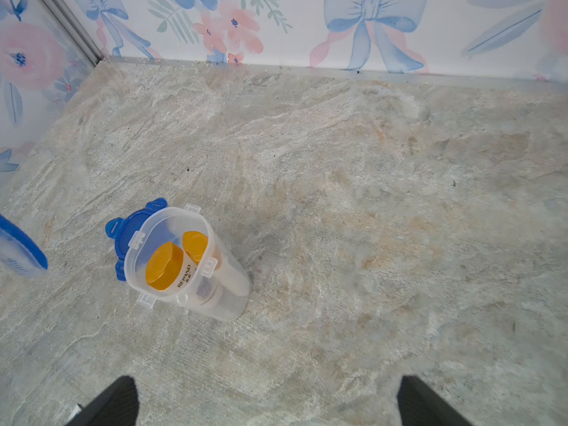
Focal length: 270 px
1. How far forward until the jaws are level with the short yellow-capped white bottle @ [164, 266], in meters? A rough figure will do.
About 0.15 meters.
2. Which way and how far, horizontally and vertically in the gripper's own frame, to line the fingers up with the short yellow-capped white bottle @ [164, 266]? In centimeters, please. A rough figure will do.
10 centimeters left, 5 centimeters down.
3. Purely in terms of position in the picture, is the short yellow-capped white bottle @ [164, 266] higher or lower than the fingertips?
Higher.
